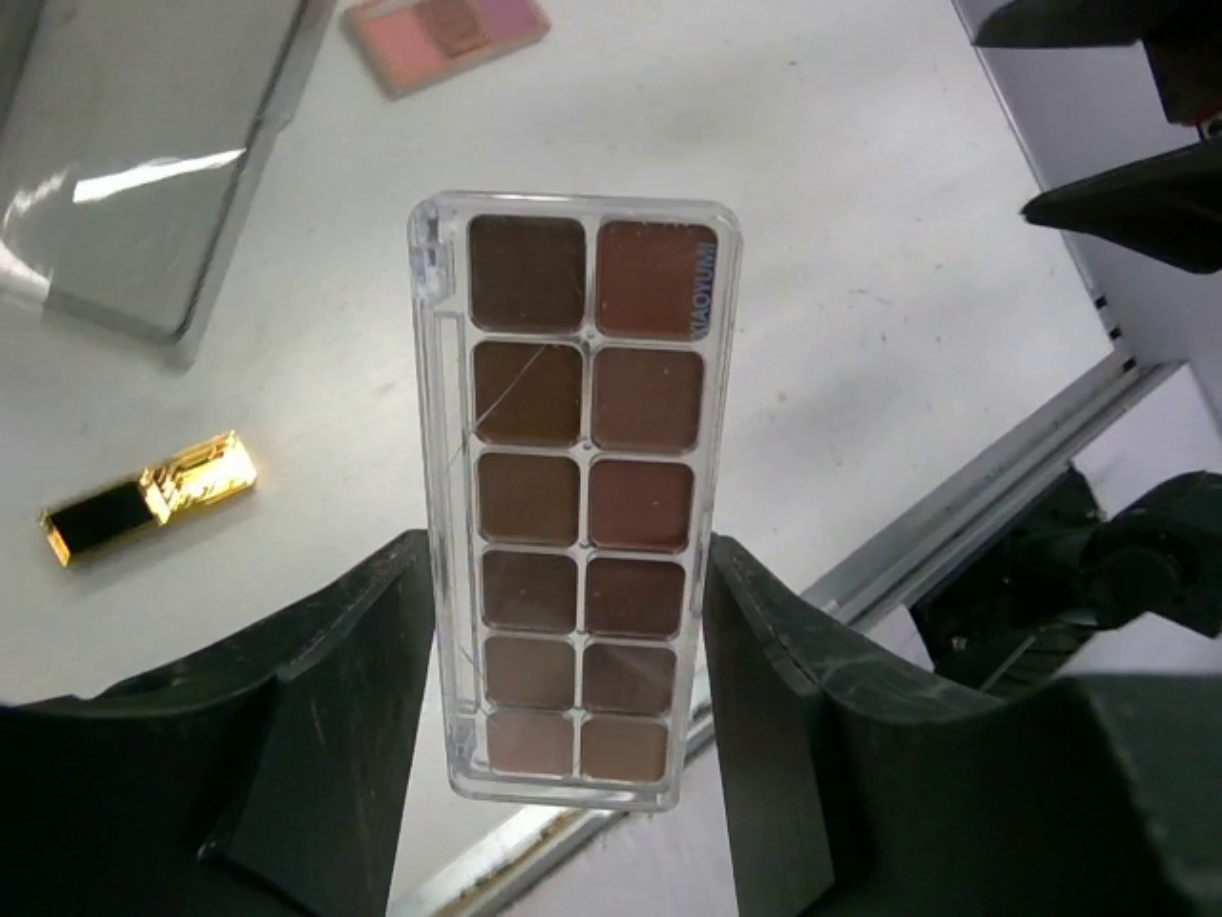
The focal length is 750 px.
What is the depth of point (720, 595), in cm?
12.4
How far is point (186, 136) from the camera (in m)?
0.34
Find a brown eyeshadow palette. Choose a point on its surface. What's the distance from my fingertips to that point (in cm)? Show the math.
Where the fingertips would meet: at (569, 550), depth ~ 14.9 cm
Brown eyeshadow palette: at (575, 316), depth ~ 11.4 cm
Forward = object depth - fingertip depth = 11.4 - 14.9 = -3.5 cm
Right of the fingertips ~ 0.2 cm
Down from the fingertips ~ -3.9 cm
Straight-line distance = sqrt(forward**2 + right**2 + down**2) = sqrt((-3.5)**2 + 0.2**2 + (-3.9)**2) = 5.2 cm
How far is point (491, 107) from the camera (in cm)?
40.8
